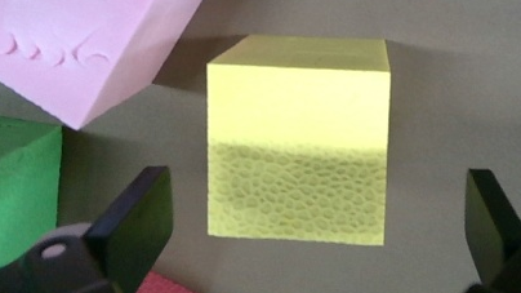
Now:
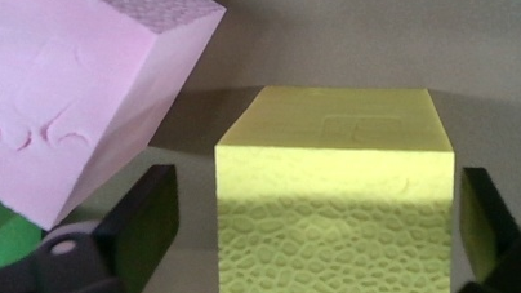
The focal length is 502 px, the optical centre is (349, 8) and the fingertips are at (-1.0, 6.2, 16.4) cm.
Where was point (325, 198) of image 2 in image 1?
[291, 110]
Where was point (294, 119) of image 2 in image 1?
[271, 53]
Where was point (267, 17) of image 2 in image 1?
out of view
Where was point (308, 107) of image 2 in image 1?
[283, 46]
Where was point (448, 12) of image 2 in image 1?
out of view
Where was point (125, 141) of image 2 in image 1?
[136, 68]
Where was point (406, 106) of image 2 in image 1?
[363, 48]
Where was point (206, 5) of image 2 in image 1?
out of view
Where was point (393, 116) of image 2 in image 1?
[351, 53]
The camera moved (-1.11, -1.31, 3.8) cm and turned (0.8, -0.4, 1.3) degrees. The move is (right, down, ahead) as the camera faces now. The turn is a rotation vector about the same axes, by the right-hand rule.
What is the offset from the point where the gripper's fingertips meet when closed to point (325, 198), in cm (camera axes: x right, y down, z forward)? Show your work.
Match in image 1: (291, 110)
Lens distortion: small
Corrected for the turn = (291, 110) rotated by (-0.8, 0.4, -1.3) degrees = (297, 118)
Shift in y = 118 - 198 = -80 px
Pixels from centre = 118 - 8 = 110 px
Depth = (focal length × move down - pixels from centre × move ahead) / shift = (502 × (-1.31) - 110 × 3.8) / (-80) = (-657.62 - 418) / (-80) = -1075.62 / (-80) = 13.4 cm
Right of the camera = (x - centre x) × depth / focal length = (325 - 349) × 13.4 / 502 = -0.6 cm
Down from the camera = (y - centre y) × depth / focal length = (198 - 8) × 13.4 / 502 = 5.1 cm
Offset = (right, down, depth) - fingertips = (-0.6, 5.1, 13.4) - (-1.0, 6.2, 16.4) = (0.4, -1.1, -3.0) cm
Between the fingers? maybe
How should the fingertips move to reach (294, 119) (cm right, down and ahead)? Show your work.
Match in image 1: (271, 53)
Lens distortion: small
Corrected for the turn = (271, 53) rotated by (-0.8, 0.4, -1.3) degrees = (276, 62)
Shift in y = 62 - 119 = -57 px
Pixels from centre = 62 - 8 = 54 px
Depth = (focal length × move down - pixels from centre × move ahead) / shift = (502 × (-1.31) - 54 × 3.8) / (-57) = (-657.62 - 205.2) / (-57) = -862.82 / (-57) = 15.1 cm
Right of the camera = (x - centre x) × depth / focal length = (294 - 349) × 15.1 / 502 = -1.7 cm
Down from the camera = (y - centre y) × depth / focal length = (119 - 8) × 15.1 / 502 = 3.3 cm
Offset = (right, down, depth) - fingertips = (-1.7, 3.3, 15.1) - (-1.0, 6.2, 16.4) = (-0.7, -2.9, -1.3) cm
Between the fingers? no
